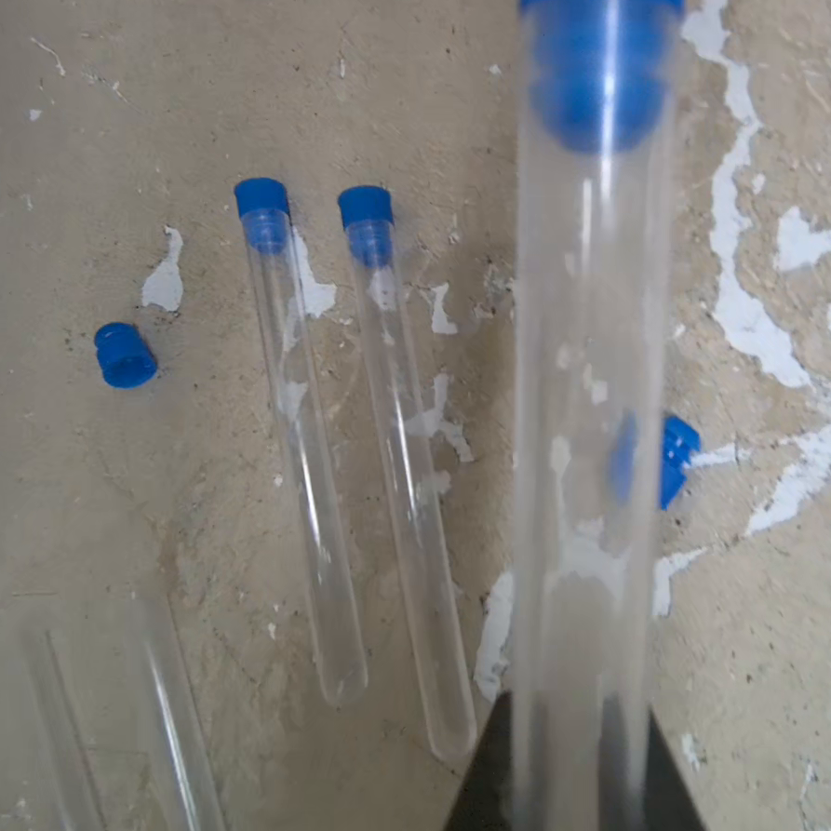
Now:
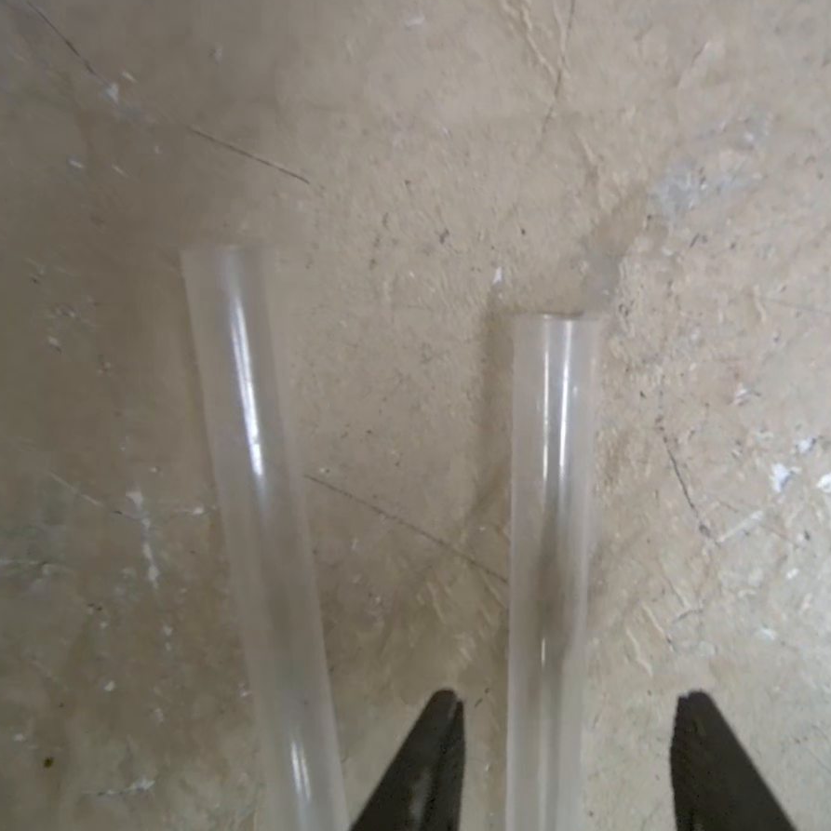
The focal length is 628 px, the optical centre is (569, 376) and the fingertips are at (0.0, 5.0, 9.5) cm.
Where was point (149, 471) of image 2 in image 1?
[24, 784]
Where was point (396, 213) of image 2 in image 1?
[89, 588]
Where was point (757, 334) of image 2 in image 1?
[237, 562]
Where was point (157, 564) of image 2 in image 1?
out of view
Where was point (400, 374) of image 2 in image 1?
[108, 668]
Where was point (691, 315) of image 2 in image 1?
[209, 568]
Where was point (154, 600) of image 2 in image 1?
out of view
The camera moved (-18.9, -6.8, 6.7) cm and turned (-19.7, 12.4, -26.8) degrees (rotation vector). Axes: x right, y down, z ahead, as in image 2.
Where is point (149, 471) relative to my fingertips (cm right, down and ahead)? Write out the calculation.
Match in image 1: (24, 784)
Lens distortion: small
With the camera's turn undone = (24, 784) rotated by (19.7, -12.4, 26.8) degrees = (-306, 246)
Parallax in x = -306 − 149 = -455 px
Pixels from centre = -306 − 569 = -875 px
Depth = (focal length × move right − pixels from centre × move ahead) ÷ parallax = (628 × (-18.9) − (-875) × 6.7) ÷ (-455) = (-11869.2 − (-5862.5)) ÷ (-455) = -6006.7 ÷ (-455) = 13.2 cm
Right of the camera = (x − centre x) × depth ÷ focal length = (149 − 569) × 13.2 ÷ 628 = -8.8 cm
Down from the camera = (y − centre y) × depth ÷ focal length = (471 − 376) × 13.2 ÷ 628 = 2.0 cm
Offset = (right, down, depth) − fingertips = (-8.8, 2.0, 13.2) − (0.0, 5.0, 9.5) = (-8.8, -3.0, 3.7) cm
Between the fingers? no
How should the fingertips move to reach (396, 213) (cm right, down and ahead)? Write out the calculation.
Match in image 1: (89, 588)
Lens distortion: small
With the camera's turn undone = (89, 588) rotated by (19.7, -12.4, 26.8) degrees = (-180, 64)
Parallax in x = -180 − 396 = -576 px
Pixels from centre = -180 − 569 = -749 px
Depth = (focal length × move right − pixels from centre × move ahead) ÷ parallax = (628 × (-18.9) − (-749) × 6.7) ÷ (-576) = (-11869.2 − (-5018.3)) ÷ (-576) = -6850.9 ÷ (-576) = 11.9 cm
Right of the camera ≈ -3.3 cm
Down from the camera ≈ -2.9 cm
Offset = (right, down, depth) − fingertips = (-3.3, -2.9, 11.9) − (0.0, 5.0, 9.5) = (-3.3, -7.9, 2.4) cm
Between the fingers? no
